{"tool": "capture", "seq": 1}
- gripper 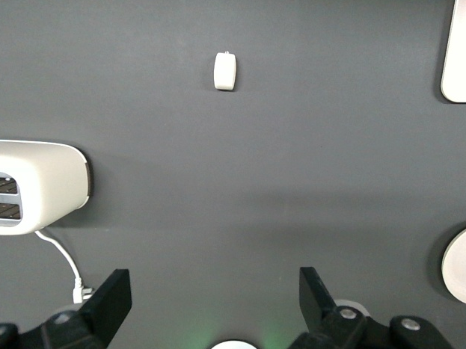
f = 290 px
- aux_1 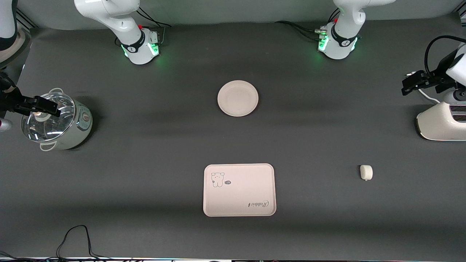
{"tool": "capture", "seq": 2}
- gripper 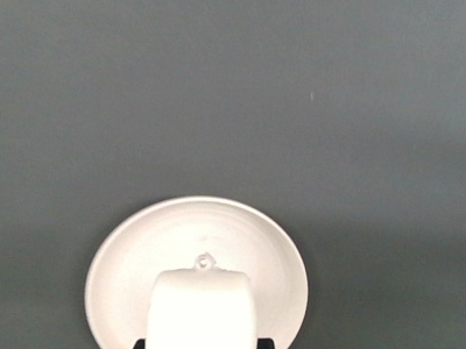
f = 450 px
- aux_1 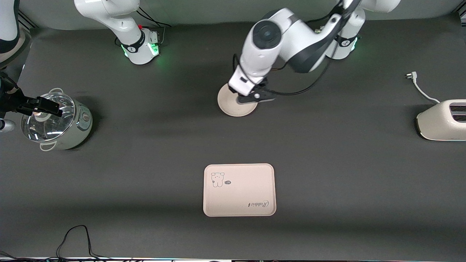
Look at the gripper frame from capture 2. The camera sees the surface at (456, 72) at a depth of 400 mm.
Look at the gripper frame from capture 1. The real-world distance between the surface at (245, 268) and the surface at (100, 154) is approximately 390 mm.
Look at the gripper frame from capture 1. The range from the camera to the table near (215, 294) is 648 mm.
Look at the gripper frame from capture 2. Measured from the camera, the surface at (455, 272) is 445 mm away.
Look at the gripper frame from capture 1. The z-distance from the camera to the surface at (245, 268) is 632 mm.
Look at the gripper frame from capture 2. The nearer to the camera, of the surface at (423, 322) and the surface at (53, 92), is the surface at (53, 92).
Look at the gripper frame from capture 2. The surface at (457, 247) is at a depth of 439 mm.
